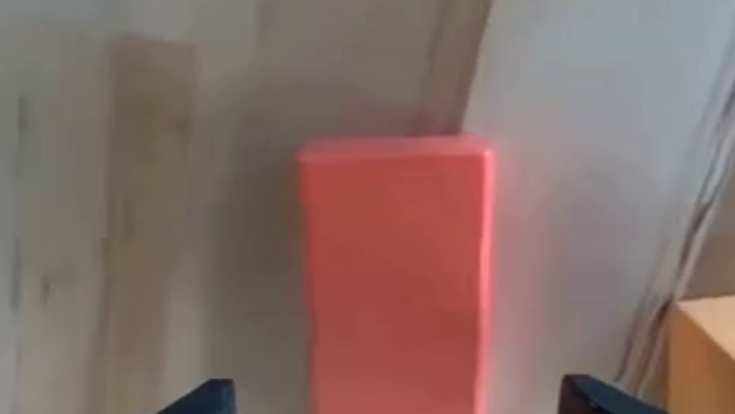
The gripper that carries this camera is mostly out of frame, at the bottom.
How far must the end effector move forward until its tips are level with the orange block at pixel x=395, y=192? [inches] 0.3
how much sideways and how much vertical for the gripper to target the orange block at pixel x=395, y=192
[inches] left by 0.1, up by 1.2
